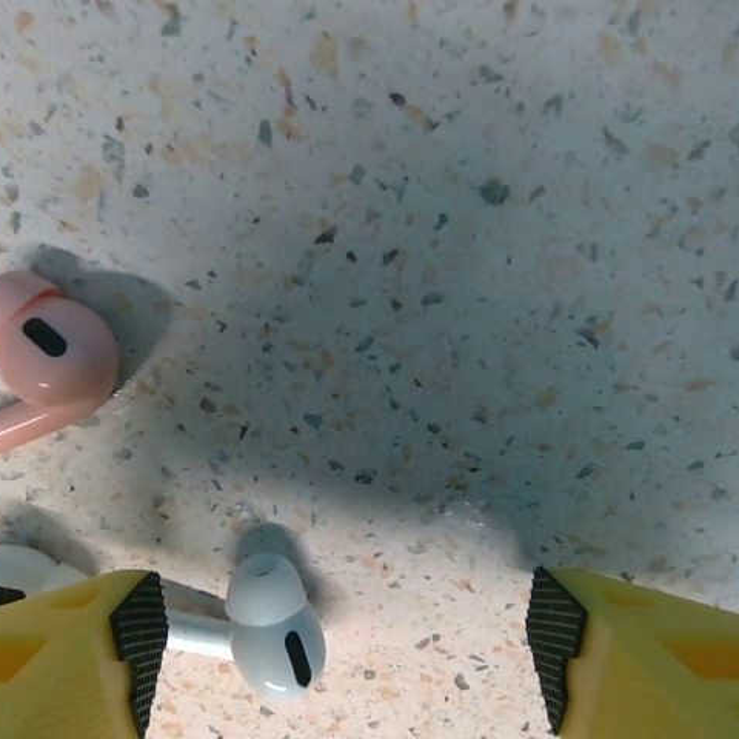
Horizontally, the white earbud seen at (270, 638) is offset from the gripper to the left.
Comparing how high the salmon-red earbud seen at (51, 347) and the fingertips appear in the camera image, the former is higher.
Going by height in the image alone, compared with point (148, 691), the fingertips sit higher.
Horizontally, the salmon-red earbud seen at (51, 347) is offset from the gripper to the left.
